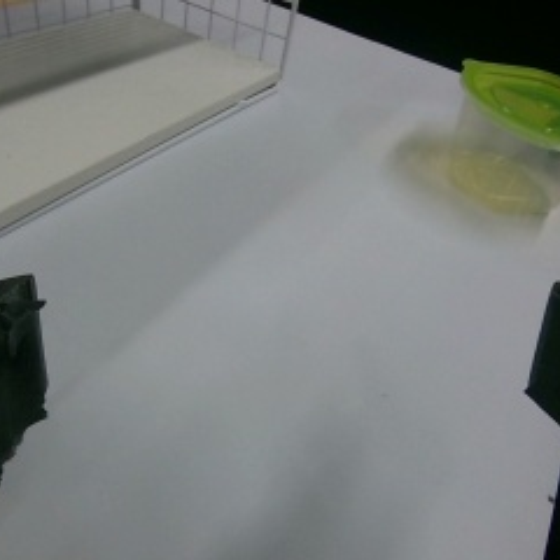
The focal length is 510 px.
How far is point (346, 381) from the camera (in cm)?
21.0
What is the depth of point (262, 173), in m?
0.31
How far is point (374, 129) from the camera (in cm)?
37.9
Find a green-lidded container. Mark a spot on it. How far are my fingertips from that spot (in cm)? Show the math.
Where the fingertips would meet: at (283, 313), depth ≈ 11.4 cm
Green-lidded container: at (540, 131), depth ≈ 28.0 cm
Ahead = object depth − fingertip depth = 28.0 − 11.4 = 16.6 cm
Right of the fingertips ≈ 15.7 cm
Down from the fingertips ≈ -9.0 cm
Distance = √(ahead² + right² + down²) = √(16.6² + 15.7² + (-9.0)²) = 24.6 cm
